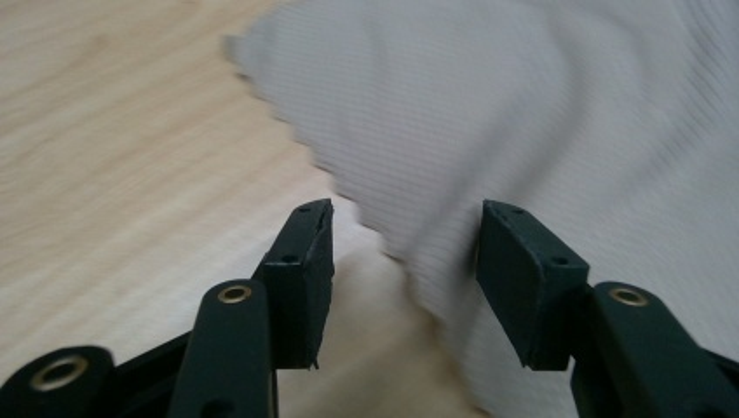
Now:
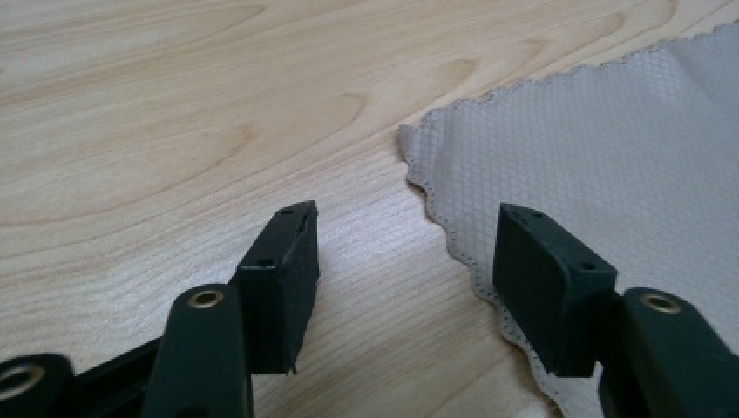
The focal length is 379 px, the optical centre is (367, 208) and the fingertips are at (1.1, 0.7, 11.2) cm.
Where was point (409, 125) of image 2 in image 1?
[236, 36]
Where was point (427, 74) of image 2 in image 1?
out of view
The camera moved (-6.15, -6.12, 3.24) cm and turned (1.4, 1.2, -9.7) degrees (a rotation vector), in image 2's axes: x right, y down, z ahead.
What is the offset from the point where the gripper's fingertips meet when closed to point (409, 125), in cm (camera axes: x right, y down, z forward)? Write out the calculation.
Same point in image 1: (236, 36)
Lens distortion: small
With the camera's turn undone = (236, 36) rotated by (-1.4, -1.2, 9.7) degrees = (259, 26)
Shift in x = 259 - 409 = -150 px
Pixels from centre = 259 - 367 = -108 px
Depth = (focal length · move right - pixels from centre · move ahead) / shift = (379 · (-6.15) - (-108) · 3.24) / (-150) = (-2330.85 - (-349.92)) / (-150) = -1980.93 / (-150) = 13.2 cm
Right of the camera = (x - centre x) · depth / focal length = (409 - 367) · 13.2 / 379 = 1.5 cm
Down from the camera = (y - centre y) · depth / focal length = (125 - 208) · 13.2 / 379 = -2.9 cm
Offset = (right, down, depth) - fingertips = (1.5, -2.9, 13.2) - (1.1, 0.7, 11.2) = (0.4, -3.6, 2.0) cm
Is that point where the fingertips would close? no
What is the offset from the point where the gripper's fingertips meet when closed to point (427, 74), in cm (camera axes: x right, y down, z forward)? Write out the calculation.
Same point in image 1: out of view, so can't triangulate
Estimated depth ≈ 14.9 cm
Right of the camera = (x - centre x) · depth / focal length = (427 - 367) · 14.9 / 379 = 2.4 cm
Down from the camera = (y - centre y) · depth / focal length = (74 - 208) · 14.9 / 379 = -5.3 cm
Offset = (right, down, depth) - fingertips = (2.4, -5.3, 14.9) - (1.1, 0.7, 11.2) = (1.3, -6.0, 3.7) cm
Is that point where the fingertips would close? no
